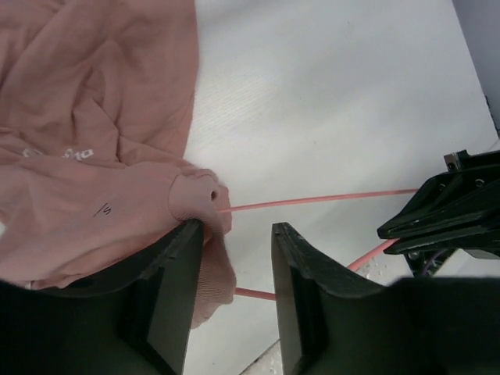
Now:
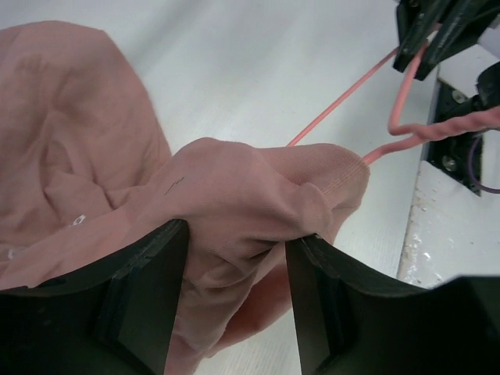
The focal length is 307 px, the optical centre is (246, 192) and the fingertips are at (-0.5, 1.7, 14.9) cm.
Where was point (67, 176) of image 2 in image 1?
[96, 107]
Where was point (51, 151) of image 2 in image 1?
[93, 77]
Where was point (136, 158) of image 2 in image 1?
[158, 120]
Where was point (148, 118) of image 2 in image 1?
[186, 88]
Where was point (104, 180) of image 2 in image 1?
[123, 124]
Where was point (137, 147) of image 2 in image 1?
[164, 111]
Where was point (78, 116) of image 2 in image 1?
[130, 56]
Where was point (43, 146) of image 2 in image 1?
[90, 68]
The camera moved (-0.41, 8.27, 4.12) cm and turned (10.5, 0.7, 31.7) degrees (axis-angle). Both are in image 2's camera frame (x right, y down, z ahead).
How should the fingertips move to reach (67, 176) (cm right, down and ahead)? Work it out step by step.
In image 1: (96, 107)
Lens distortion: small
Without the rotation = (96, 107) rotated by (-10.5, -0.7, -31.7) degrees = (86, 253)
Shift in y = 253 - 176 = 77 px
Pixels from centre = 253 - 192 = 61 px
Depth = (focal length · move down - pixels from centre · move ahead) / shift = (307 · 8.27 - 61 · 4.12) / 77 = (2538.89 - 251.32) / 77 = 2287.57 / 77 = 29.7 cm
Right of the camera ≈ -17.6 cm
Down from the camera ≈ -1.5 cm
Offset = (right, down, depth) - fingertips = (-17.6, -1.5, 29.7) - (-0.5, 1.7, 14.9) = (-17.1, -3.2, 14.8) cm
Would the fingertips close on that exact spot? no
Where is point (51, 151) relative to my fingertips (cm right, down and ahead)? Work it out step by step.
In image 1: (93, 77)
Lens distortion: small
Without the rotation = (93, 77) rotated by (-10.5, -0.7, -31.7) degrees = (70, 229)
Shift in y = 229 - 151 = 78 px
Pixels from centre = 229 - 192 = 37 px
Depth = (focal length · move down - pixels from centre · move ahead) / shift = (307 · 8.27 - 37 · 4.12) / 78 = (2538.89 - 152.44) / 78 = 2386.45 / 78 = 30.6 cm
Right of the camera ≈ -19.8 cm
Down from the camera ≈ -4.1 cm
Offset = (right, down, depth) - fingertips = (-19.8, -4.1, 30.6) - (-0.5, 1.7, 14.9) = (-19.3, -5.8, 15.7) cm
Would the fingertips close on that exact spot? no
